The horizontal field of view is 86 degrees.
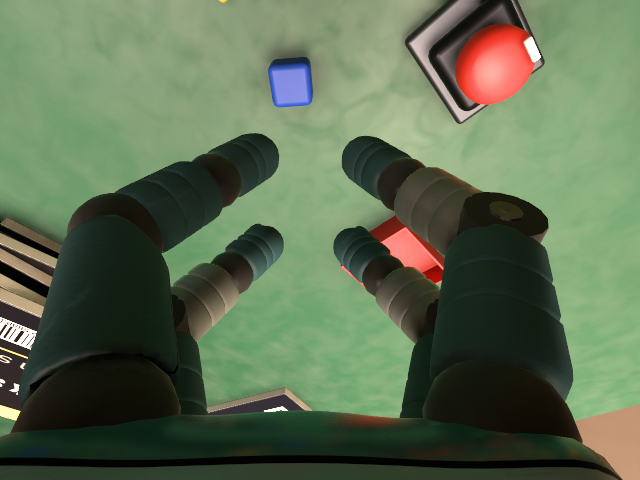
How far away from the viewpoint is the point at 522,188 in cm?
34.9

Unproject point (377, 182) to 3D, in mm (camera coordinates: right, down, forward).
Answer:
(17, -17, 101)

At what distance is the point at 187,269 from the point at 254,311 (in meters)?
0.110

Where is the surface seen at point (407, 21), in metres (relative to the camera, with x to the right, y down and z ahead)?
(0.066, -0.164, 0.258)

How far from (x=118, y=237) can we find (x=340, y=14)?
0.260 metres

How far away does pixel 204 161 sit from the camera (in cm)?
9.3

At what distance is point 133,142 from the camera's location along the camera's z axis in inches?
12.76

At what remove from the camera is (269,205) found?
0.367 m

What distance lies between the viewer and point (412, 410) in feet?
0.266

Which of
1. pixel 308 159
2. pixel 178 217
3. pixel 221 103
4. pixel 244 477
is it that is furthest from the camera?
pixel 308 159

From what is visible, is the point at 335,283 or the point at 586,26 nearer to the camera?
the point at 586,26

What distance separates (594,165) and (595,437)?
2.108 meters

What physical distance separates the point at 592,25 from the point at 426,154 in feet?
0.483

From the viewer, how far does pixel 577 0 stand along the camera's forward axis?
248 millimetres

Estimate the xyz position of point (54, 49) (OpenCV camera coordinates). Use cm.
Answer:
(-21.2, -15.2, 27.4)

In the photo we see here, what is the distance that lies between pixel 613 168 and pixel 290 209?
0.319 m

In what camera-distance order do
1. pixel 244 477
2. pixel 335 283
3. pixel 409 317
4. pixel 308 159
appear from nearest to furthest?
pixel 244 477, pixel 409 317, pixel 308 159, pixel 335 283

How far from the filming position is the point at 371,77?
28.4 centimetres

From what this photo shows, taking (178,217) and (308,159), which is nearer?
(178,217)

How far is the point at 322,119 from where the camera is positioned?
307 millimetres

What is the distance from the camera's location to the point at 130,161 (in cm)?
33.7

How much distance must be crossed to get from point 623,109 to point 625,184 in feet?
0.281

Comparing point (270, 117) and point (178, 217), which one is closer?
point (178, 217)
